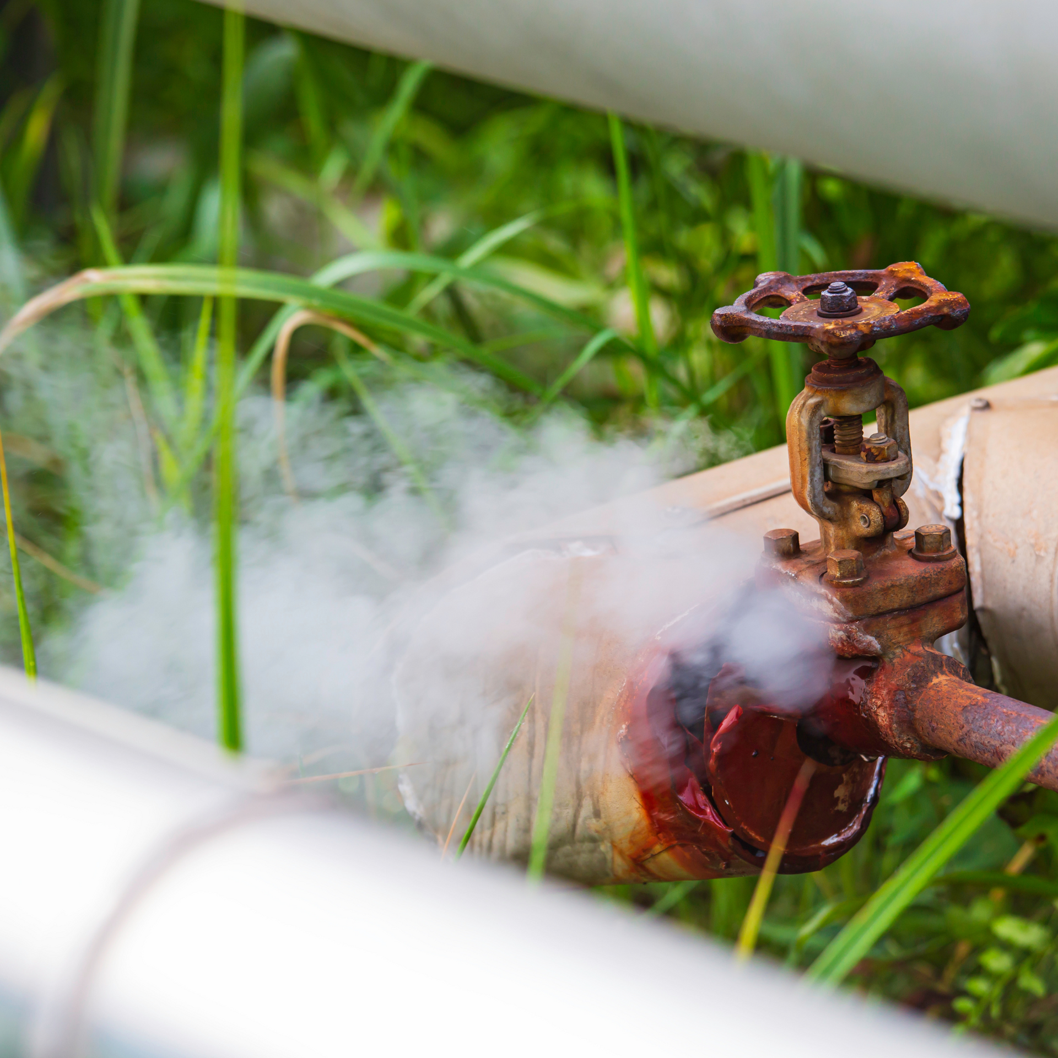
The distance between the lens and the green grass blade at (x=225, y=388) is 66.5 cm.
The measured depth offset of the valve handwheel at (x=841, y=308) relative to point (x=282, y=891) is 24.1 cm.
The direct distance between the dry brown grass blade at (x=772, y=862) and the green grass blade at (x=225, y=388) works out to 27.0 cm.
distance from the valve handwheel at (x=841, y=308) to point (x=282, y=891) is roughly 35.3 cm
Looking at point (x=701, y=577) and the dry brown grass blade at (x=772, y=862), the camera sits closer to the dry brown grass blade at (x=772, y=862).
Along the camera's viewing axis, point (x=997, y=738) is 68.2 cm out.
